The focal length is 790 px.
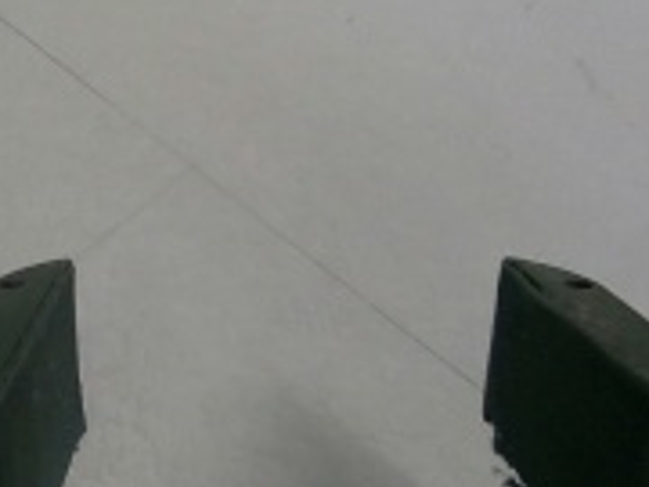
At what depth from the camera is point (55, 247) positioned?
0.156m

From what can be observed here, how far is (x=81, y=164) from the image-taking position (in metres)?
0.168

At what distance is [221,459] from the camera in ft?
0.447

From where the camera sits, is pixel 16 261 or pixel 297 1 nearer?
pixel 16 261

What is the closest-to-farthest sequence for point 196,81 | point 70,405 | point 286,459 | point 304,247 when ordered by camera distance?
point 70,405
point 286,459
point 304,247
point 196,81

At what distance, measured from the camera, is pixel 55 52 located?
0.186m

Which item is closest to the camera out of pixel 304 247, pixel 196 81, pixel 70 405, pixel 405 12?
pixel 70 405

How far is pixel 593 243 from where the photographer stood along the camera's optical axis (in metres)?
0.171

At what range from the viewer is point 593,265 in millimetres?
168

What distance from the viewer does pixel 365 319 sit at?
6.12 inches

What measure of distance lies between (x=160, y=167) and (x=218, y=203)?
0.053 feet

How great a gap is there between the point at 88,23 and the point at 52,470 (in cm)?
14.0

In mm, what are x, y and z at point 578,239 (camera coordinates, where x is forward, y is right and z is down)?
(172, 52, -1)

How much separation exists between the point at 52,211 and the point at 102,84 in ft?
0.123

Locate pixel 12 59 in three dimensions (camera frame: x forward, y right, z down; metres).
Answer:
(0.183, -0.076, -0.045)

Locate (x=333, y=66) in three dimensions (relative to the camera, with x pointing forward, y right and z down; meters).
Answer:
(0.193, 0.001, -0.042)

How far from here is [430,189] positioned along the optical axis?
175 millimetres

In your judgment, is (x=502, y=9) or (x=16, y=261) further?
(x=502, y=9)

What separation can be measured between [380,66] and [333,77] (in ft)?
0.040

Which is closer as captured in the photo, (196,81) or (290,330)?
(290,330)

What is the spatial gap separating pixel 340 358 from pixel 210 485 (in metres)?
0.034

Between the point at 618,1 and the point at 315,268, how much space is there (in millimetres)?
115

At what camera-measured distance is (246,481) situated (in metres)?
0.135
